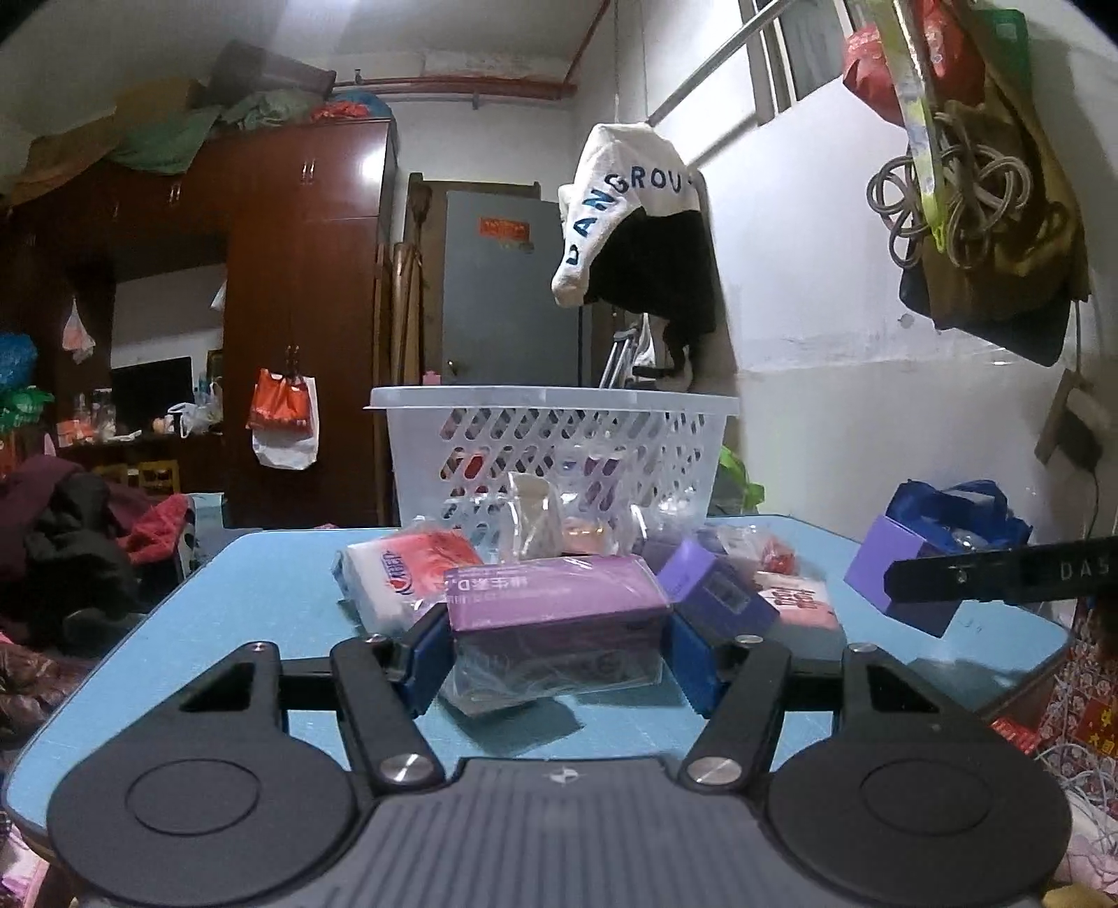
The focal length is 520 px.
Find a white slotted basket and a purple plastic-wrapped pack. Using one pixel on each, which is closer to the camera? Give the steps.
White slotted basket: at (460, 439), depth: about 33.0 cm
Purple plastic-wrapped pack: at (549, 626), depth: about 12.9 cm
Depths: 12.9 < 33.0
Answer: purple plastic-wrapped pack
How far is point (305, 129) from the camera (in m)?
1.86
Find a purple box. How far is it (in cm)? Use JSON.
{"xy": [887, 543], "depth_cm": 20.6}
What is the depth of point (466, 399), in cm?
31.9
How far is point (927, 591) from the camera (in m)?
0.16
